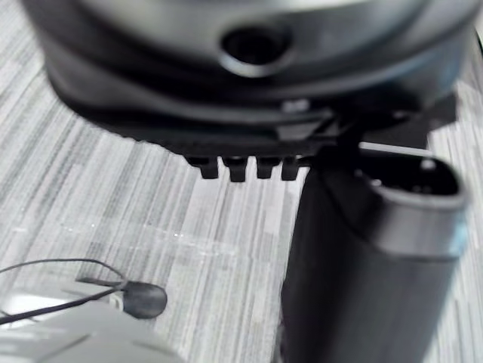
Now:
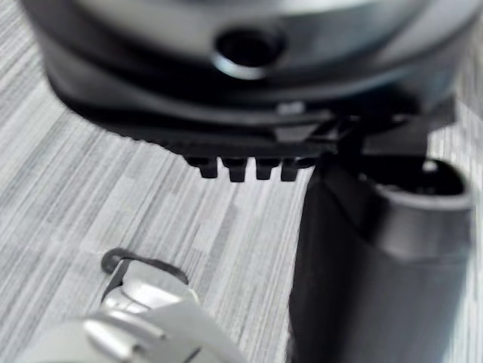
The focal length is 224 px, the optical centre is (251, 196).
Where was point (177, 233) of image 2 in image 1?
[246, 222]
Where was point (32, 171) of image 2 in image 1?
[125, 181]
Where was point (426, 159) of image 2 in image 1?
on the gripper
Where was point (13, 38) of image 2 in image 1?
hidden
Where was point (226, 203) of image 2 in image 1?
[281, 192]
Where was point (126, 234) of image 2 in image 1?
[207, 227]
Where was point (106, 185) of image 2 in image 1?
[185, 187]
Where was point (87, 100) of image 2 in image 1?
on the gripper
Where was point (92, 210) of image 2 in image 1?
[177, 209]
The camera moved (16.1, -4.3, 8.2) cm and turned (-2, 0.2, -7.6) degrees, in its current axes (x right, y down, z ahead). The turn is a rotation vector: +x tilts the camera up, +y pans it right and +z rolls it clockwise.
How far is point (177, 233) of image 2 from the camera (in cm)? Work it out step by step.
In image 1: (246, 222)
Lens distortion: small
Corrected for the turn = (246, 222) rotated by (2, -0.2, 7.6) degrees = (242, 213)
Parallax in x = 242 - 177 = 65 px
Pixels from centre = 242 - 251 = -9 px
Depth = (focal length * move right - pixels from centre * move ahead) / parallax = (224 * 16.1 - (-9) * 8.2) / 65 = (3606.4 - (-73.8)) / 65 = 3680.2 / 65 = 56.6 cm
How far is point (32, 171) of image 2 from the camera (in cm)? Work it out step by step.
In image 1: (125, 181)
Lens distortion: small
Corrected for the turn = (125, 181) rotated by (2, -0.2, 7.6) degrees = (127, 156)
Parallax in x = 127 - 32 = 95 px
Pixels from centre = 127 - 251 = -124 px
Depth = (focal length * move right - pixels from centre * move ahead) / parallax = (224 * 16.1 - (-124) * 8.2) / 95 = (3606.4 - (-1016.8)) / 95 = 4623.2 / 95 = 48.7 cm
